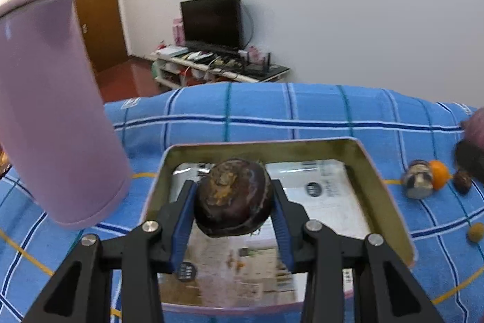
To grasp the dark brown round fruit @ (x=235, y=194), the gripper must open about 3.9 cm.
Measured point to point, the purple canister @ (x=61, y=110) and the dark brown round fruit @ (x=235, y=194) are 15.6 cm apart.
